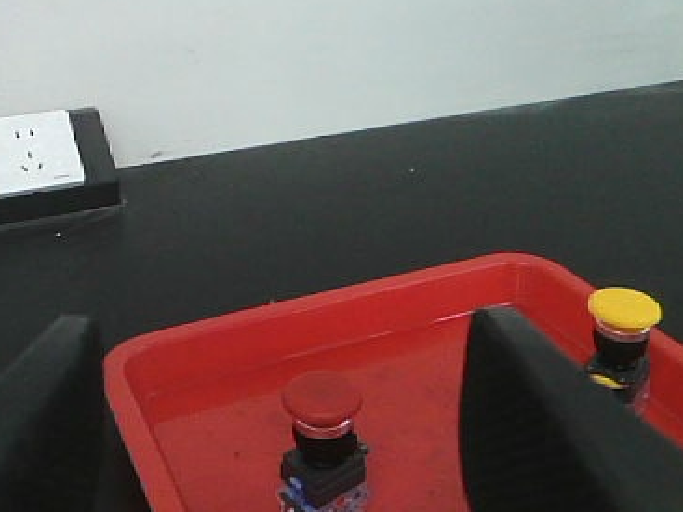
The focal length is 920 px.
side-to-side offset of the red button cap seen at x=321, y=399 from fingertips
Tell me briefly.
About 2.0 centimeters to the right, I think.
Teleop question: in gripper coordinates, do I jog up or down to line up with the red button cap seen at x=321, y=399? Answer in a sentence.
Go down.
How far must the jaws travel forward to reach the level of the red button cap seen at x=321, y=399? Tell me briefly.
26.1 centimeters along the approach axis.
